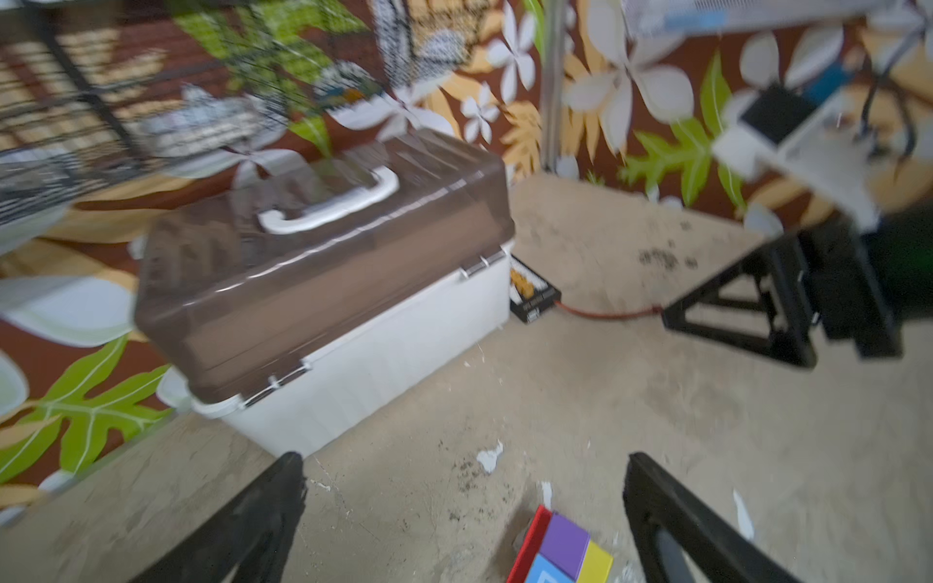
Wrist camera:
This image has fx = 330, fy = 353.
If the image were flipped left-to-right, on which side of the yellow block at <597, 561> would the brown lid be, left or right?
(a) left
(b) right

b

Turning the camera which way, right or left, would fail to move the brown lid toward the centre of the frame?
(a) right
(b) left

a

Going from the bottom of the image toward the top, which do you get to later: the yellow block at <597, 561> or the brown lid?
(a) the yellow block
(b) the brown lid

b

